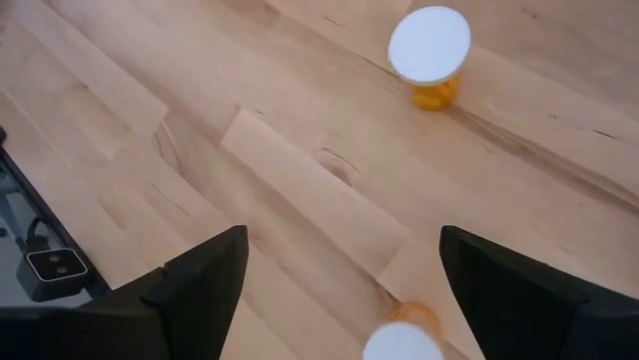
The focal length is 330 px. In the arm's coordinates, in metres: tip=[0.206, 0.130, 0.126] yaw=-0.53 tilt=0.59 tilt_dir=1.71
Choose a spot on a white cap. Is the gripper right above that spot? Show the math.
White cap: at (429, 48)
Spot straight below the gripper: (406, 223)
Offset right in the picture: about 0.023 m
Offset up in the picture: about 0.101 m
Picture right, in the arm's axes = (cos(yaw), sin(yaw)) = (cos(-0.53), sin(-0.53)) = (0.863, -0.506)
Picture up, in the arm's axes = (-sin(yaw), cos(yaw)) = (0.506, 0.863)
Move = offset right * picture right + offset up * picture up = 0.023 * (0.863, -0.506) + 0.101 * (0.506, 0.863) = (0.071, 0.076) m
New position = tip + move = (0.206, 0.130) + (0.071, 0.076) = (0.277, 0.206) m
Length of the move = sqrt(0.071^2 + 0.076^2) = 0.104 m
Lined up (within 0.02 m)? 0.104 >= 0.02, so no
